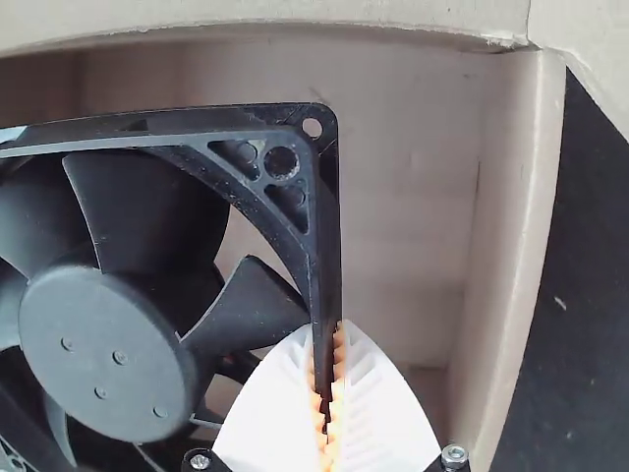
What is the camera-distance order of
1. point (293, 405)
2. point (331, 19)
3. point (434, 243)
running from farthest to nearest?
point (434, 243)
point (293, 405)
point (331, 19)

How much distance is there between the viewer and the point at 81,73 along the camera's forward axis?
197mm

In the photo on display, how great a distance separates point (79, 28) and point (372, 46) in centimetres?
10.8

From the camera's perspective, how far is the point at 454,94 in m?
0.176

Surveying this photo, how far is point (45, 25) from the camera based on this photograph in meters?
0.101

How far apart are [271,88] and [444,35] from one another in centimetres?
10.5

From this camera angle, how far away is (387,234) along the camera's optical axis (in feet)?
0.650

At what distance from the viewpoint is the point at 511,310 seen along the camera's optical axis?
0.105 metres

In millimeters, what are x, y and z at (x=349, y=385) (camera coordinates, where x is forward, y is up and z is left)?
(120, -31, -6)

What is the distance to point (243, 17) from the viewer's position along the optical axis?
0.093 meters

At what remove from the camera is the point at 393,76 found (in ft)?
0.589

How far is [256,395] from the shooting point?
11.6cm

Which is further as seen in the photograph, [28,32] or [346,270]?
[346,270]

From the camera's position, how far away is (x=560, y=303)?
0.635 feet

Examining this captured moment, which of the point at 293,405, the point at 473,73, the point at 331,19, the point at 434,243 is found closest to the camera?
the point at 331,19

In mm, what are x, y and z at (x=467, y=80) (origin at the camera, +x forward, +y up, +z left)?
(173, 58, -50)

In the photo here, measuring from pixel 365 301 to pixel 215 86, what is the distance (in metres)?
0.101

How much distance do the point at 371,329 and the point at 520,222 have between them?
0.117 metres

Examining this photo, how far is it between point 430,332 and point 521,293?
10.5cm

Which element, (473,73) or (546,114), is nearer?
(546,114)

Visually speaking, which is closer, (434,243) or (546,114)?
(546,114)

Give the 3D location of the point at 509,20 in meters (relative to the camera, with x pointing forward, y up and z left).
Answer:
(0.085, 0.041, -0.034)

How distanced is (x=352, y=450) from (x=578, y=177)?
5.25 inches
